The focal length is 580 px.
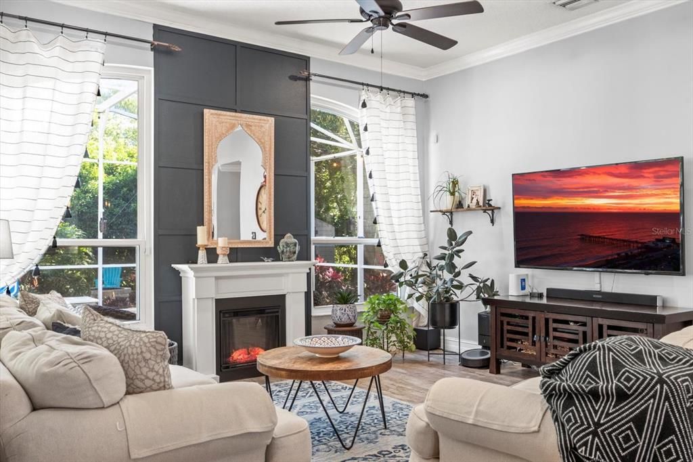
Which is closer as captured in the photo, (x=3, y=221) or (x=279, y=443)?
(x=279, y=443)

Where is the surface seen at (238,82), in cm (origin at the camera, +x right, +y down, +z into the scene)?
(-95, -130, 509)

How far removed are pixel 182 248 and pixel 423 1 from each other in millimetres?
2789

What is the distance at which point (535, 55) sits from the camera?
17.5 feet

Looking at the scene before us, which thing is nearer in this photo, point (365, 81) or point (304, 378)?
point (304, 378)

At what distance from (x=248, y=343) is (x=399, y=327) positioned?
1.48 meters

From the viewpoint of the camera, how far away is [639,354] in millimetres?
1606

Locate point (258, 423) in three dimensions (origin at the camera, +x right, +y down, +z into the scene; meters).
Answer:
(-0.32, 0.70, 2.10)

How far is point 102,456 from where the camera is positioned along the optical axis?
1.83 meters

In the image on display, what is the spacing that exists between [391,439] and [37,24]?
3.78 meters

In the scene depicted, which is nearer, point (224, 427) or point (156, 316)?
point (224, 427)

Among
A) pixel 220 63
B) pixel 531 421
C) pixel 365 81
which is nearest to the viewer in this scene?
pixel 531 421

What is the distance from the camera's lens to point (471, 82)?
234 inches

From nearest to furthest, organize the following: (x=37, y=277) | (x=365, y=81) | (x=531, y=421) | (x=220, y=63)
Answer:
(x=531, y=421)
(x=37, y=277)
(x=220, y=63)
(x=365, y=81)

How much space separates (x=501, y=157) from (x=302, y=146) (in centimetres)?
192

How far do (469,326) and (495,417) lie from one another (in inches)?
165

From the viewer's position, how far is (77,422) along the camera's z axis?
1832 mm

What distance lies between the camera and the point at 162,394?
204 cm

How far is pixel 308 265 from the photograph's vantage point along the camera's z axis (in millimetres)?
5199

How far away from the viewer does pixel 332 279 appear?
590cm

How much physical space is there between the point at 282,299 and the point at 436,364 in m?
1.57

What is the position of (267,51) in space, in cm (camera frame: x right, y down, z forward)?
(-72, -164, 528)

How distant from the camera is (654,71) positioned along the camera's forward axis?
4.48 metres
